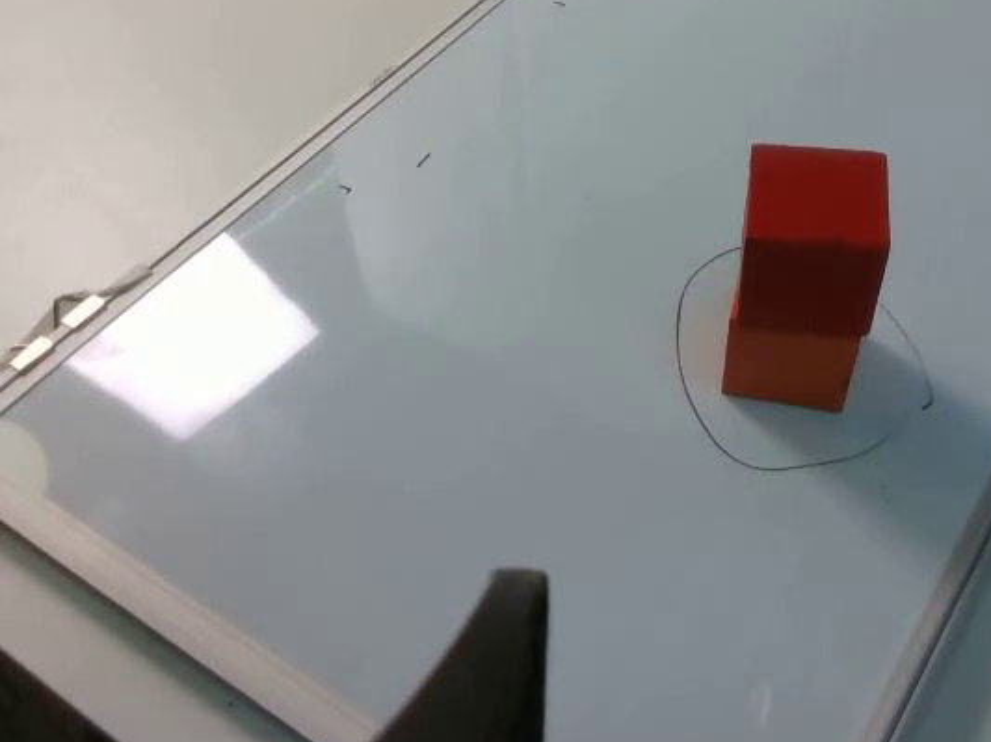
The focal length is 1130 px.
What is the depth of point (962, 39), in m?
0.627
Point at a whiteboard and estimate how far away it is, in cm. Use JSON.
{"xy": [402, 389], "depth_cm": 48.5}
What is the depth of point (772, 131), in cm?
58.5
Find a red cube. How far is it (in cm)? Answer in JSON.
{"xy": [815, 218], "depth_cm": 39.7}
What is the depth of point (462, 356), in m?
0.496
